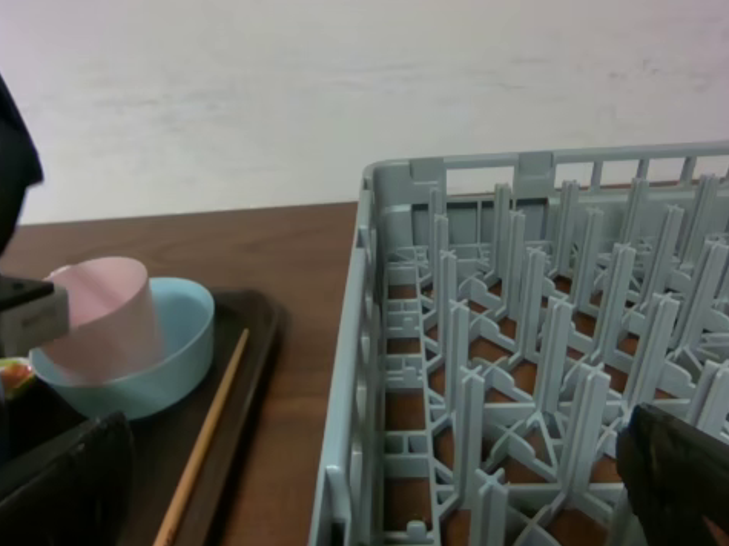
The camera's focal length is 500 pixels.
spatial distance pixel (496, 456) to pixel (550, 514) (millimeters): 38
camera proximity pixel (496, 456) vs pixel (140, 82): pixel (496, 456)
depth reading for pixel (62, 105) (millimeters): 565
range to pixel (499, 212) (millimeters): 428
